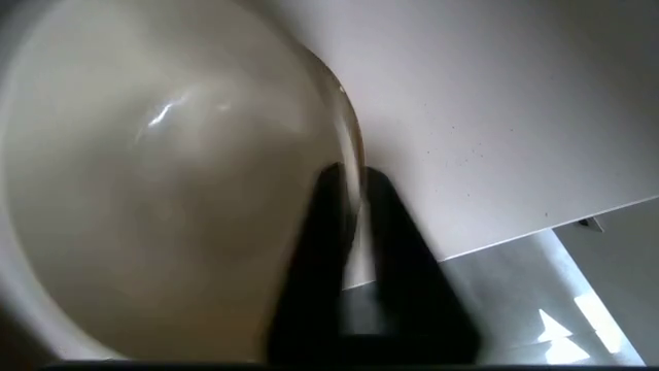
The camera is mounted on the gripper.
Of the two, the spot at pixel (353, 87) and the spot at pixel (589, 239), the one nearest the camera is the spot at pixel (353, 87).
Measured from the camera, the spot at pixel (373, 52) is 16 centimetres away.
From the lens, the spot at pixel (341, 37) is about 16 centimetres away.
